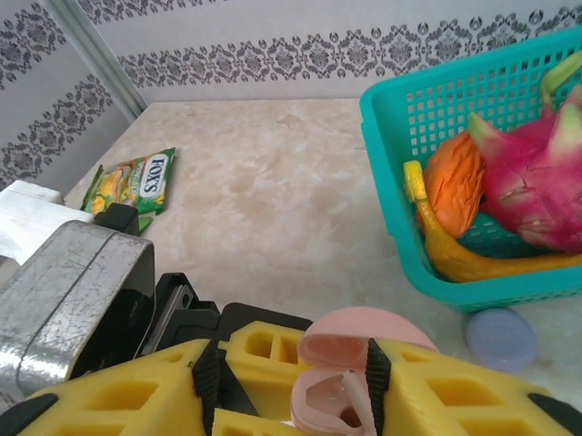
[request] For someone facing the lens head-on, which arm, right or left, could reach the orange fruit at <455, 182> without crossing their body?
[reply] left
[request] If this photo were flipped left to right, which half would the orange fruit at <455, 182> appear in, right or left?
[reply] left
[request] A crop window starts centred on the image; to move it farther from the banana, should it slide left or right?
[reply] left
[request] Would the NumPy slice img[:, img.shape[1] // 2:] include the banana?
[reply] yes
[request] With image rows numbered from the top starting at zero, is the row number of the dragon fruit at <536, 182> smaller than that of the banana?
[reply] yes
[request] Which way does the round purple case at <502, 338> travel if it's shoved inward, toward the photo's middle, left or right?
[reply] left
